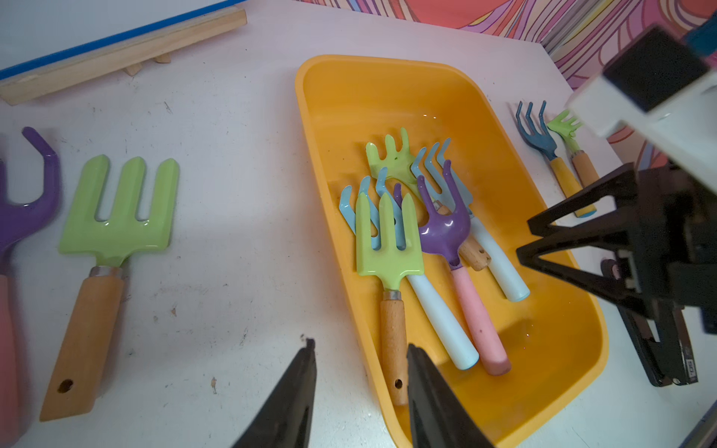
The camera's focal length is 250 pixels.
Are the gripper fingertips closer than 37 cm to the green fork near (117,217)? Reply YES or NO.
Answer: YES
